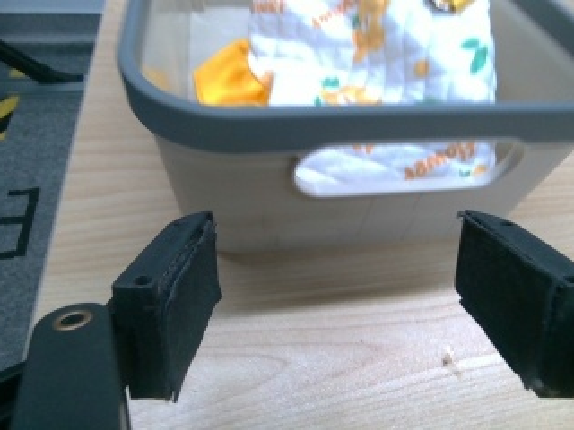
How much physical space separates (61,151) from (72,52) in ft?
1.517

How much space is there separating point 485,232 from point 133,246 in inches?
5.99

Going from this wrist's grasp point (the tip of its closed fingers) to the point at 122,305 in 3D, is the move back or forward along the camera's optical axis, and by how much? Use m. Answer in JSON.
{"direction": "back", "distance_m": 0.045}

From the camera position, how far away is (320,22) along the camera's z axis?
193 millimetres

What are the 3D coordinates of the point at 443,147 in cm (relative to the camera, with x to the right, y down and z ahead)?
(6.3, -2.7, 15.4)

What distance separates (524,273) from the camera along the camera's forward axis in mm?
75

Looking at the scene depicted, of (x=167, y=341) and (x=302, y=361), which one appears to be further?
(x=302, y=361)

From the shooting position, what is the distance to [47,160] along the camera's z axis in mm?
1000

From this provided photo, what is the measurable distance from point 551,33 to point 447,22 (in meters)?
0.063

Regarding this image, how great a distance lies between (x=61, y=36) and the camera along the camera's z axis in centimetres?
132.1

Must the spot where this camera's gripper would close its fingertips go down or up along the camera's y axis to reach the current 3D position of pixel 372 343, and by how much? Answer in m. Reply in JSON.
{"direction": "down", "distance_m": 0.048}

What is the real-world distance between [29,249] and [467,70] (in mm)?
941

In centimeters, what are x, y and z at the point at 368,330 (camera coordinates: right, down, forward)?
(3.6, 5.0, 16.8)

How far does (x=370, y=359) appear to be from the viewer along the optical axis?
0.160 meters

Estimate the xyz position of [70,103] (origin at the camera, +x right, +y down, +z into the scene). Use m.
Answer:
(-0.628, -0.326, 1.136)

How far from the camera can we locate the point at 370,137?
121mm

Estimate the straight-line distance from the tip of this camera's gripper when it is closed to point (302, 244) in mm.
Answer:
70

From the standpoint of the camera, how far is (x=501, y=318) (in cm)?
8.3

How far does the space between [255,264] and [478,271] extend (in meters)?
0.110

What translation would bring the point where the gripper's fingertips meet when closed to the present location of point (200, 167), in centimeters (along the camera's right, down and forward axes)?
(-4.2, -2.2, 1.8)

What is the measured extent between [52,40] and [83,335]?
1585 mm

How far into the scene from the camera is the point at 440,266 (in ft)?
0.625

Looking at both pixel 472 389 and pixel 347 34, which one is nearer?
pixel 472 389

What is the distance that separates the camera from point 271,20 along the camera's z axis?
0.199 meters

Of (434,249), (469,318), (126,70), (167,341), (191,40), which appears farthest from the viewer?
(191,40)

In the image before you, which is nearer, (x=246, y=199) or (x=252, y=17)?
(x=246, y=199)

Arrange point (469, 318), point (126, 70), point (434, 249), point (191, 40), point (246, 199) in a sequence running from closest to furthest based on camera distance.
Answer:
point (126, 70)
point (246, 199)
point (469, 318)
point (434, 249)
point (191, 40)
